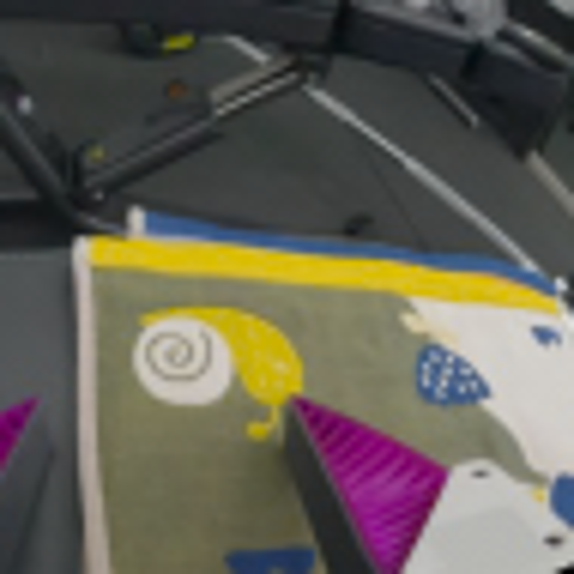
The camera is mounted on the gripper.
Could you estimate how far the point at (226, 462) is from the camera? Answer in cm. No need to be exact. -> Roughly 20 centimeters
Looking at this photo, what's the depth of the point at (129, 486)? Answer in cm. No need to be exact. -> Roughly 18 centimeters
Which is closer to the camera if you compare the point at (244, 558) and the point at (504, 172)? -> The point at (244, 558)
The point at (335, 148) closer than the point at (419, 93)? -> Yes
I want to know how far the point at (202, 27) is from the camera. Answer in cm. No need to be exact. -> Roughly 56 centimeters
